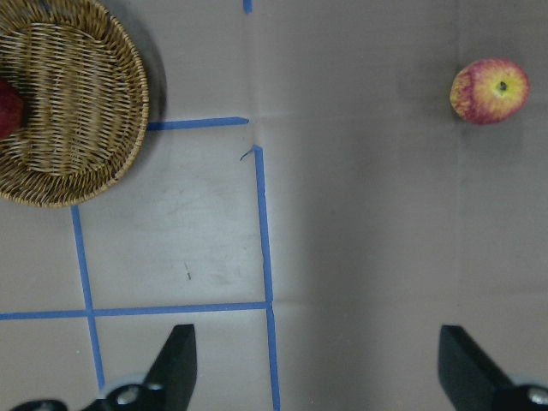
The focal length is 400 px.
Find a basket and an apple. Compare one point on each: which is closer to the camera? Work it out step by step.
Basket: at (71, 60), depth ≈ 46.0 cm
Apple: at (490, 90), depth ≈ 40.1 cm
Depths: 40.1 < 46.0
Answer: apple
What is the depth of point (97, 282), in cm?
51.7
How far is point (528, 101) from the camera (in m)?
0.458
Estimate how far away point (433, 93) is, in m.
0.459
